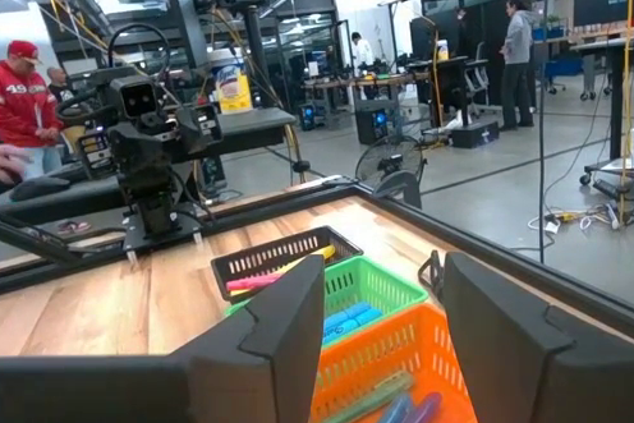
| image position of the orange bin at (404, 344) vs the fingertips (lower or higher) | Lower. |
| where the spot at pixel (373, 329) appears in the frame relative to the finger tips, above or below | Below. |
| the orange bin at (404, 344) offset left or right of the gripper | 1.4 inches right. |
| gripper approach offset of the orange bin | 7.1 inches. |
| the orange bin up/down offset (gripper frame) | 6.9 inches down. |
